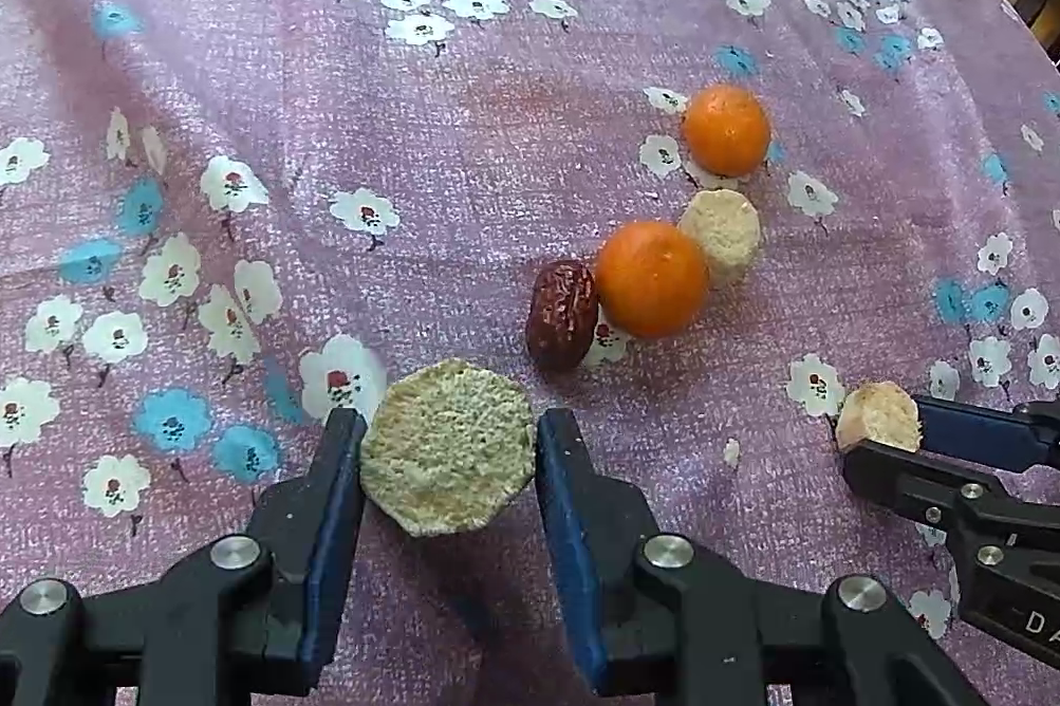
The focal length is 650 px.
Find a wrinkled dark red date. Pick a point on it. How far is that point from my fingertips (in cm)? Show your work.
Where the fingertips would meet: pixel (451, 427), depth: about 13.1 cm
Wrinkled dark red date: pixel (562, 301), depth: about 17.9 cm
Forward = object depth - fingertip depth = 17.9 - 13.1 = 4.8 cm
Right of the fingertips: about 3.1 cm
Down from the fingertips: about -2.3 cm
Straight-line distance = sqrt(forward^2 + right^2 + down^2) = sqrt(4.8^2 + 3.1^2 + (-2.3)^2) = 6.2 cm
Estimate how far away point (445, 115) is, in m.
0.235
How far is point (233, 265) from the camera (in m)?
0.186
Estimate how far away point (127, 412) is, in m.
0.167
